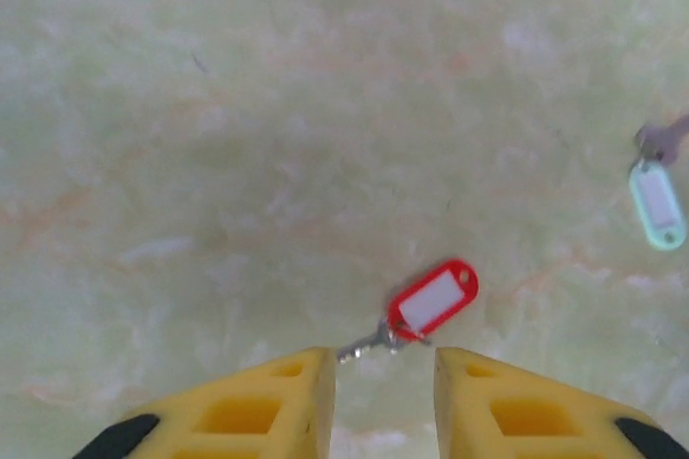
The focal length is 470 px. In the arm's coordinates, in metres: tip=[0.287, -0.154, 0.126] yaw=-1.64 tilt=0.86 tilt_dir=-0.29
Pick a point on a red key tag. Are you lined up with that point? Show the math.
Red key tag: pixel (447, 288)
Where the gripper would land if lowered vertically: (320, 346)
Offset right in the picture ~ 0.058 m
Offset up in the picture ~ 0.027 m
Picture right, in the arm's axes = (cos(yaw), sin(yaw)) = (cos(-1.64), sin(-1.64)) = (-0.069, -0.998)
Picture up, in the arm's axes = (-sin(yaw), cos(yaw)) = (0.998, -0.069)
Move = offset right * picture right + offset up * picture up = 0.058 * (-0.069, -0.998) + 0.027 * (0.998, -0.069) = (0.023, -0.060) m
New position = tip + move = (0.287, -0.154) + (0.023, -0.060) = (0.310, -0.214) m
Length of the move = sqrt(0.023**2 + (-0.060)**2) = 0.064 m
Lined up (within 0.02 m)? 0.064 >= 0.02, so no
